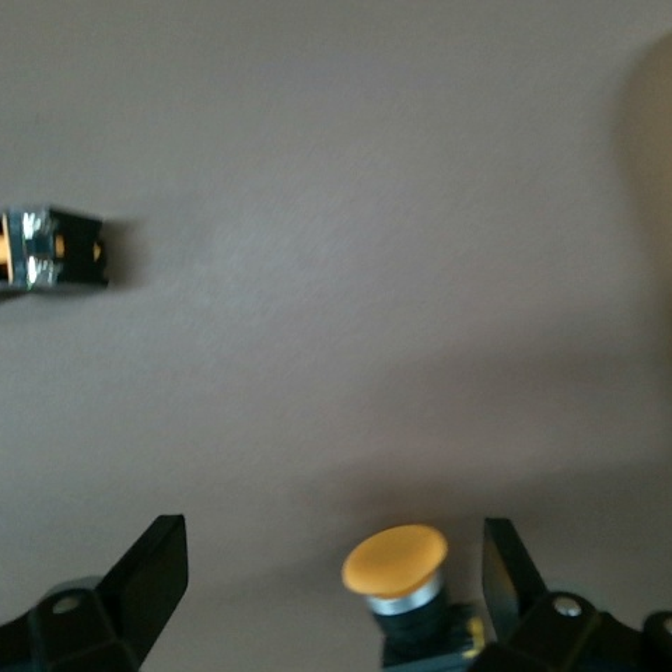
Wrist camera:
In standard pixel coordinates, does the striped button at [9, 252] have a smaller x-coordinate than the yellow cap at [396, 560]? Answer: yes
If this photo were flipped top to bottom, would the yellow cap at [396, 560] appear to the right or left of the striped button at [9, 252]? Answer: right
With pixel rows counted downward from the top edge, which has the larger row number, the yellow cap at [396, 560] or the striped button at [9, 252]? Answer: the yellow cap
